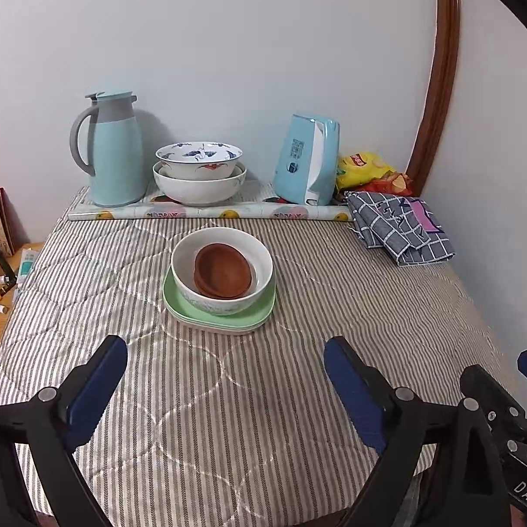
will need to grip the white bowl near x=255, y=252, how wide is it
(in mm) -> Approx. 122 mm
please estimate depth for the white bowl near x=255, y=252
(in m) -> Approx. 0.347 m
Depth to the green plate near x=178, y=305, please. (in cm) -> Approx. 32.7 cm
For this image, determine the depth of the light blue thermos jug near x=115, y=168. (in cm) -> Approx. 48.1 cm
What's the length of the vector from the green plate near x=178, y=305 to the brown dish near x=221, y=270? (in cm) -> Approx. 7.0 cm
